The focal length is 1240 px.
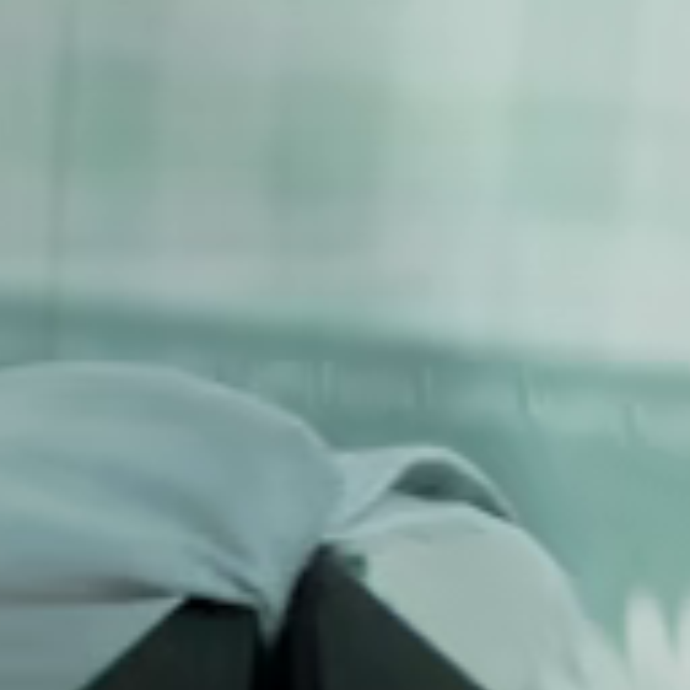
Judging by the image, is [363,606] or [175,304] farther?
[175,304]

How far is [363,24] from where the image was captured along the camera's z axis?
1.376 feet

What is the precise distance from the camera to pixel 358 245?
428 millimetres

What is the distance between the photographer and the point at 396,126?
42.2 cm

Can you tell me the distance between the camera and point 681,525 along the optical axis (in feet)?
1.393

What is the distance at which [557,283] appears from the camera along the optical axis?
0.423 m

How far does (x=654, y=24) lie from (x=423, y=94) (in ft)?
0.256

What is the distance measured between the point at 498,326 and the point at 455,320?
0.048ft

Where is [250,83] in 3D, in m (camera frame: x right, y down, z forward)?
(-0.033, -0.090, 0.425)

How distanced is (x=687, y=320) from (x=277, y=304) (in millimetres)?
138

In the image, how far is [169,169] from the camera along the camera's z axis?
43.1cm

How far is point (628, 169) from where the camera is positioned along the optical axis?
1.369 ft

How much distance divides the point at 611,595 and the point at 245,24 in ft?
0.762

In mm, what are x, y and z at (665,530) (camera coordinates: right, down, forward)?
(108, 63, 425)

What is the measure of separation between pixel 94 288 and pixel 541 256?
15.7cm

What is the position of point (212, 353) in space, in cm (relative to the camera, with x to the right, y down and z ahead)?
(-4.7, 0.3, 43.7)

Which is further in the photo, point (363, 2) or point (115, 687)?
point (363, 2)

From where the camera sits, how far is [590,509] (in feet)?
1.402

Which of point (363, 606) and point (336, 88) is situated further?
point (336, 88)

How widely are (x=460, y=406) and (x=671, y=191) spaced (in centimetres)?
10.0

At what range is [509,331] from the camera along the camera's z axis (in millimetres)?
426
